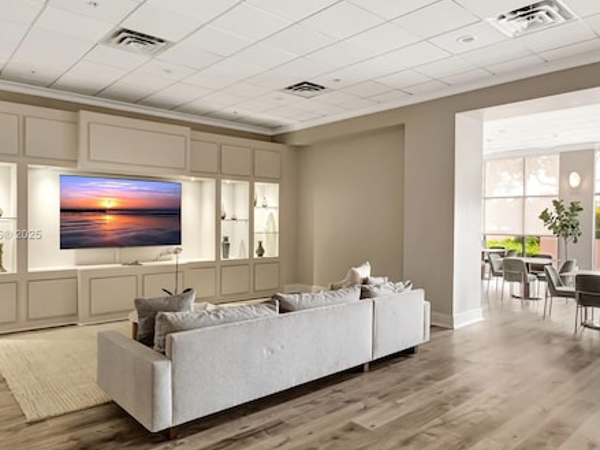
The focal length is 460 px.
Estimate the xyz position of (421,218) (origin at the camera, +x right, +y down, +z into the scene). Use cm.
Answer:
(174, -9, 657)

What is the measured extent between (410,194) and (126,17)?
4.29 m

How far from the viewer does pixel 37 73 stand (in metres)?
5.78

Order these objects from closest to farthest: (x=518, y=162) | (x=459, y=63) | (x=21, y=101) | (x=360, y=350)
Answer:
(x=360, y=350) → (x=459, y=63) → (x=21, y=101) → (x=518, y=162)

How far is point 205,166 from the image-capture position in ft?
25.5

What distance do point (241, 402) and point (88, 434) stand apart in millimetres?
1054

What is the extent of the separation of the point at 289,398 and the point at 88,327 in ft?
11.9

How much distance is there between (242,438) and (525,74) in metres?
5.06

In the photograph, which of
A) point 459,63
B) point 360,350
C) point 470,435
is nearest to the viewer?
point 470,435

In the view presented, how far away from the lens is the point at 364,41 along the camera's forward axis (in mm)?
4699

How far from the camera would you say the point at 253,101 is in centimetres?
707

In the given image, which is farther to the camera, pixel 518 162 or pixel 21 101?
pixel 518 162

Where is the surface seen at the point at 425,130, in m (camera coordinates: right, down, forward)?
(1.79, -1.33, 6.55)

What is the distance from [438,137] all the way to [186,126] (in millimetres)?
4143

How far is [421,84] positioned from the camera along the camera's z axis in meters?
6.06

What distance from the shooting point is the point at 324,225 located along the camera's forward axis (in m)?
8.70

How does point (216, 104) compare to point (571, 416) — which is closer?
point (571, 416)

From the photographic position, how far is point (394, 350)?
470cm

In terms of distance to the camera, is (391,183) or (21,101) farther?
(391,183)

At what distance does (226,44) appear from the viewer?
4.80m

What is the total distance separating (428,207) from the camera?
648 cm

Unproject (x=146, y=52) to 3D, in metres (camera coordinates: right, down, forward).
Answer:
(-1.65, -1.86, 5.03)

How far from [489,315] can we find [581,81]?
143 inches
